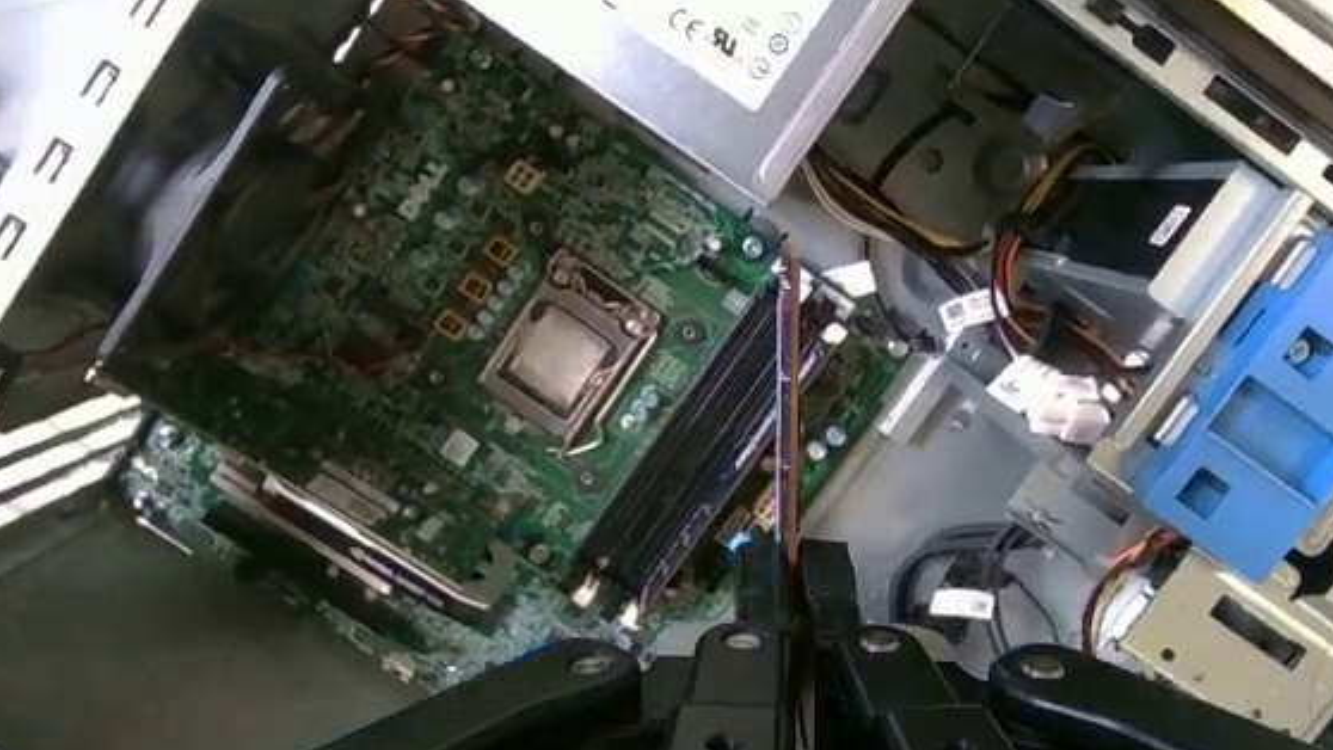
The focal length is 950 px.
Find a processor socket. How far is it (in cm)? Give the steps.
Position in the image: (584, 333)
Endpoints: (523, 419), (613, 284)
Span in pixels = √((613 − 523)² + (419 − 284)²) = 162 px
Real span ≈ 6.7 cm
Distance from the camera = focal length × real span / span in pixels = 950 × 6.7 / 162 = 39.3 cm
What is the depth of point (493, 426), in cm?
39.2
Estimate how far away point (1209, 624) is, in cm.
24.8
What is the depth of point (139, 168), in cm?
23.9
